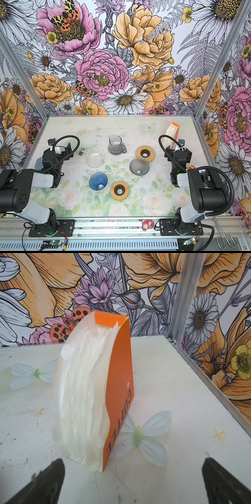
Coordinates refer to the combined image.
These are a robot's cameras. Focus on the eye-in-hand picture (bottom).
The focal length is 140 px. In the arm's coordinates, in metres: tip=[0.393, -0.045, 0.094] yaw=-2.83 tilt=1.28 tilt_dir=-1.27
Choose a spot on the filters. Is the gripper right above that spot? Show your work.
Filters: at (80, 392)
Where the gripper would land: (129, 497)
Offset right in the picture ~ -0.052 m
Offset up in the picture ~ 0.066 m
Picture right, in the arm's axes = (cos(yaw), sin(yaw)) = (cos(-2.83), sin(-2.83)) = (-0.952, -0.307)
Picture up, in the arm's axes = (-sin(yaw), cos(yaw)) = (0.307, -0.952)
Move = offset right * picture right + offset up * picture up = -0.052 * (-0.952, -0.307) + 0.066 * (0.307, -0.952) = (0.070, -0.047) m
Target = tip + move = (0.393, -0.045) + (0.070, -0.047) = (0.463, -0.092) m
Distance to move = sqrt(0.070**2 + (-0.047)**2) = 0.084 m
Lined up (within 0.02 m)? 0.084 >= 0.02, so no
